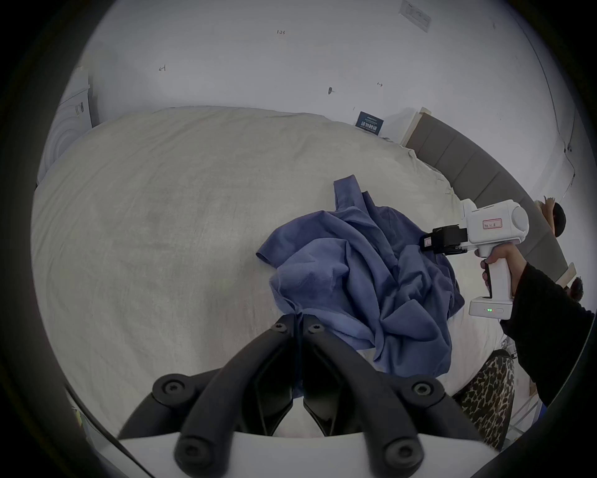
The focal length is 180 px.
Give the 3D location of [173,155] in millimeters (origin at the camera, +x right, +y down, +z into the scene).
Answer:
(-290, -194, 310)

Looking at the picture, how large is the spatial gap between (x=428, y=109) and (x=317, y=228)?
1.34m

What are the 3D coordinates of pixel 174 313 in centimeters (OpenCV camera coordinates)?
(-13.8, 8.2, 15.4)

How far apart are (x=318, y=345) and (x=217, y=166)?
359mm

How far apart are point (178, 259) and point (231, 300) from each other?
3.48 inches

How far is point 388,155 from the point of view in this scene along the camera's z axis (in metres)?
0.64

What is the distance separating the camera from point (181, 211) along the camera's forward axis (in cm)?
23.1

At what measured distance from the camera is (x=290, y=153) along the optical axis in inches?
16.36

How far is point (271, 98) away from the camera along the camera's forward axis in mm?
756

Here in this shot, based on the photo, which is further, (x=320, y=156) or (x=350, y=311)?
(x=320, y=156)

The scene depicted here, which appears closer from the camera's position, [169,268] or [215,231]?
[169,268]

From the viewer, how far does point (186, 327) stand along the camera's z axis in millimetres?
150

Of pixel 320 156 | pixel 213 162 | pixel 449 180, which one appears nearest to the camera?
pixel 213 162

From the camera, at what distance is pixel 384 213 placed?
31.7 cm

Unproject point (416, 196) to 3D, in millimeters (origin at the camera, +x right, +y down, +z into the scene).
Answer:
(367, -134, 460)

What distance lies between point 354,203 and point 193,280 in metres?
0.28

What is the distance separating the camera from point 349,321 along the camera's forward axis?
0.552 feet

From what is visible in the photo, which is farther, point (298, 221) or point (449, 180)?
point (449, 180)

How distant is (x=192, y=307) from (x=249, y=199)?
7.41 inches

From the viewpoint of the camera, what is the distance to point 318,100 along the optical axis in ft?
2.59

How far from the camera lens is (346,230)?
0.24 m

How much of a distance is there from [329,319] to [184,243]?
0.20m

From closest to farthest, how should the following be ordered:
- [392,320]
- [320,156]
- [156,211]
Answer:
[392,320], [156,211], [320,156]
